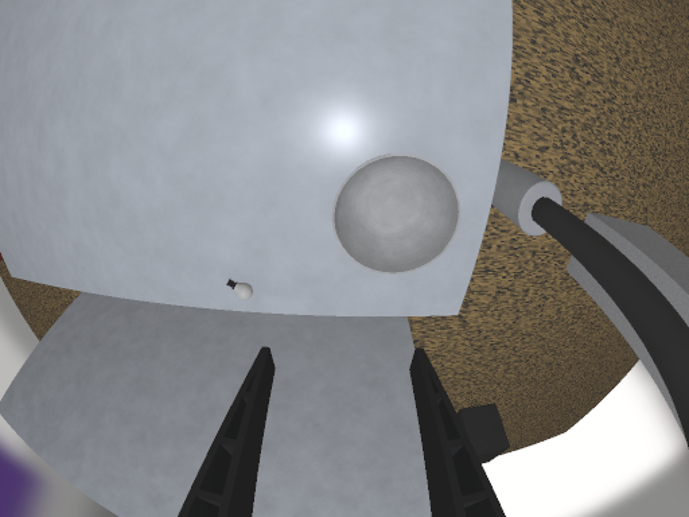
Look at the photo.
Could you work out how far sideways the hand has to go to line up with the bulb?
Answer: 6.2 inches to the left, more or less.
Relative to the gripper, where exactly is the surface at [498, 45]: left/right, above/below, ahead/behind?
Answer: Should be 7.7 inches to the right, 8.9 inches up and 9.7 inches forward.
What planar nudge makes the fingers point straight at the surface at [299, 61]?
Answer: Adjust 2.0 inches to the left and 7.0 inches up.
Question for the scene: gripper goes 5 inches ahead in its facing direction — is the bowl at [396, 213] still beyond it? (Y/N)
Answer: Y
How much should the hand move up or down, in its own frame, to line up with the surface at [189, 88]?
Answer: Approximately 6.5 inches up.
